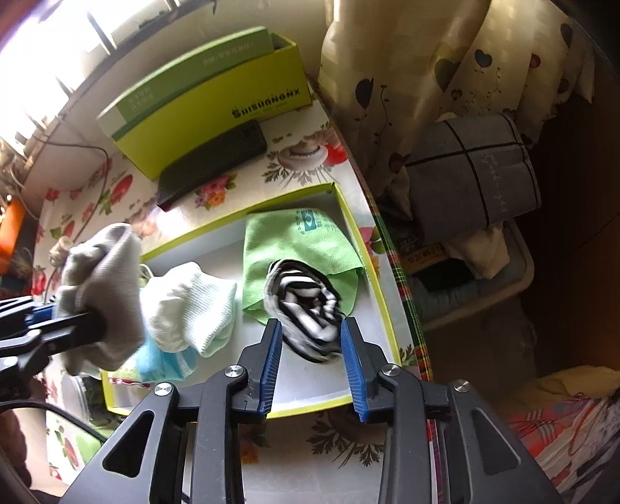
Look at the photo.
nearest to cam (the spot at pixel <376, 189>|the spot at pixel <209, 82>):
spot at pixel <209, 82>
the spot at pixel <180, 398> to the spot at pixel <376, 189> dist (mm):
396
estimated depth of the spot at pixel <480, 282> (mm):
426
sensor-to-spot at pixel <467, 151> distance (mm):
350
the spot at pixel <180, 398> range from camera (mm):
67
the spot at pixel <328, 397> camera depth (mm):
149
